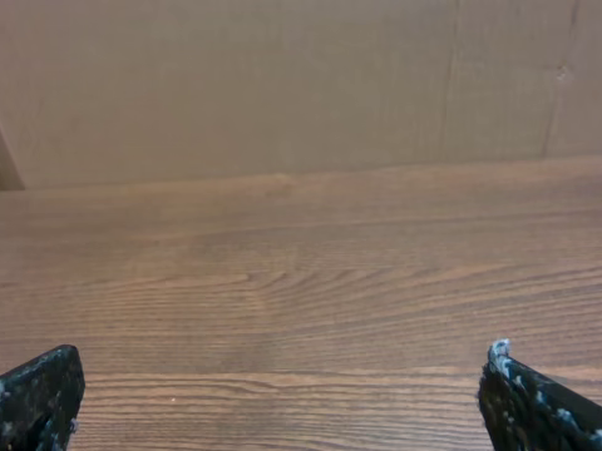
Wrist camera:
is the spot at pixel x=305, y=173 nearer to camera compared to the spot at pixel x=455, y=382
No
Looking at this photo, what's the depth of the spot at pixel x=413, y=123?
58.7 centimeters
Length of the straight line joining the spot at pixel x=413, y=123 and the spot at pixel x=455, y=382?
40.0 centimeters
